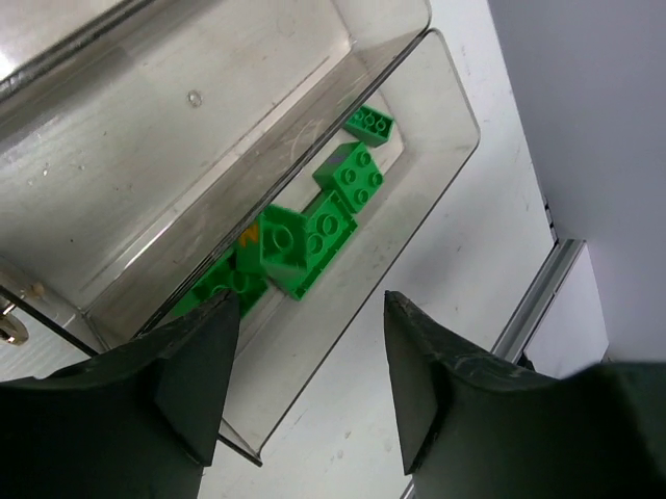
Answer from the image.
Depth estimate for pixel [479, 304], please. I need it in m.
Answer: 0.397
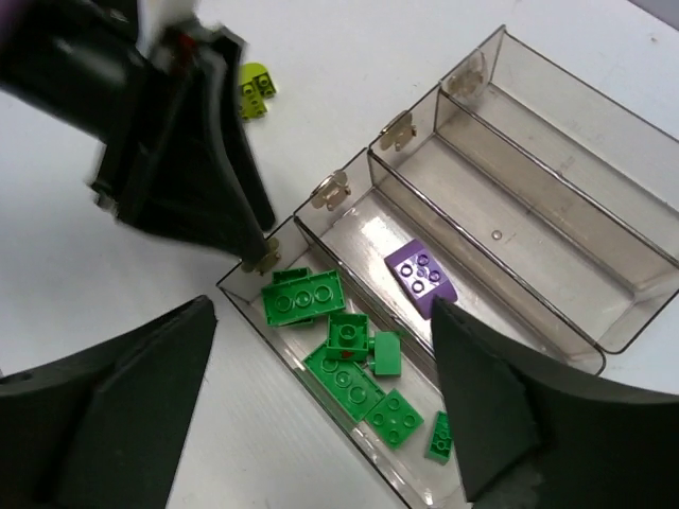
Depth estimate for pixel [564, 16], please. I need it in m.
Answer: 0.412
